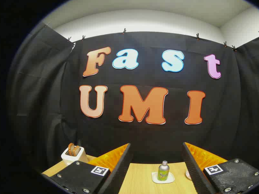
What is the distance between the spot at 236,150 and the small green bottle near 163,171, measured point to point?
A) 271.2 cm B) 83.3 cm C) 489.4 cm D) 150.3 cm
B)

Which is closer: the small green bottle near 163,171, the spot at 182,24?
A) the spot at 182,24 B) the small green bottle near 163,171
B)

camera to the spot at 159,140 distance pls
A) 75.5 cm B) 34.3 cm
A)

